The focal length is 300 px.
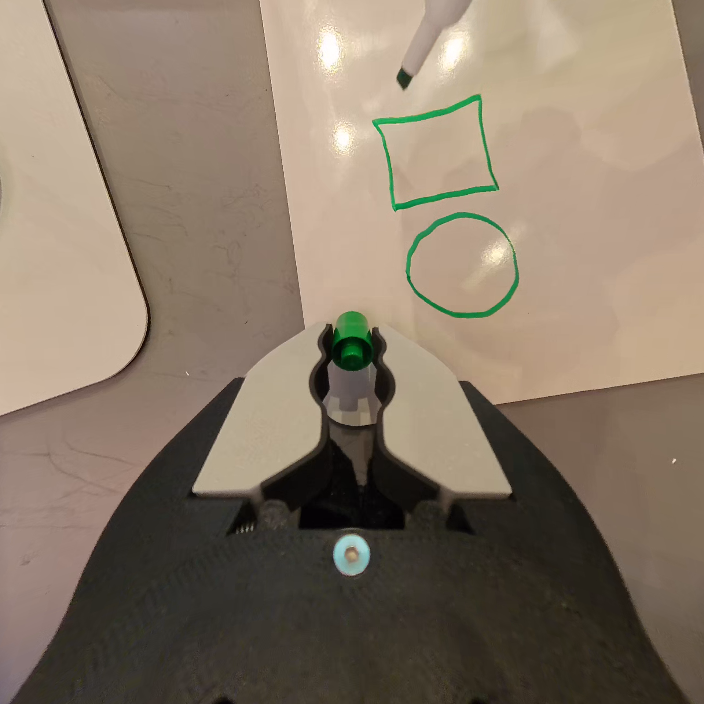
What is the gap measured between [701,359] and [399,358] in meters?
0.18

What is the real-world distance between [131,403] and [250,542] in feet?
0.41

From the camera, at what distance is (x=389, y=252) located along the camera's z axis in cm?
15.1

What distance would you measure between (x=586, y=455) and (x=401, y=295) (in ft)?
0.41

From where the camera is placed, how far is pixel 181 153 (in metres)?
0.15

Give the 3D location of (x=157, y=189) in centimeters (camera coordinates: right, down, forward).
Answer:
(-9.7, -8.1, 14.7)

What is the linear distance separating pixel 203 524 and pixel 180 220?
0.14 m

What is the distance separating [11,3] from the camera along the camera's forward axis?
0.14m

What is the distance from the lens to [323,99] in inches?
6.05

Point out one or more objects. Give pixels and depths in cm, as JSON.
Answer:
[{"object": "whiteboard", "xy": [590, 114], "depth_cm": 16.0}, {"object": "green square", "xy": [436, 152], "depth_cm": 15.5}, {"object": "green circle", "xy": [462, 264], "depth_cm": 15.3}, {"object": "white rounded board", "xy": [57, 228], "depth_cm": 14.1}, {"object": "green marker cap", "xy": [351, 344], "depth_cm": 11.9}]

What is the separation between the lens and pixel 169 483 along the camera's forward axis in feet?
0.21

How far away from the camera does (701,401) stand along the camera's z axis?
0.15 m

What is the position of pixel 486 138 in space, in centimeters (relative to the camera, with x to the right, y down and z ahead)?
(7.2, -11.3, 15.7)

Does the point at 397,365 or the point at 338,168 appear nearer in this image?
the point at 397,365

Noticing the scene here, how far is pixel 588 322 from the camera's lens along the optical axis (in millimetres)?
154

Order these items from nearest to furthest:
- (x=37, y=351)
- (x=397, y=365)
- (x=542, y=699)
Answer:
(x=542, y=699)
(x=397, y=365)
(x=37, y=351)

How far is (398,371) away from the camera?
0.316ft
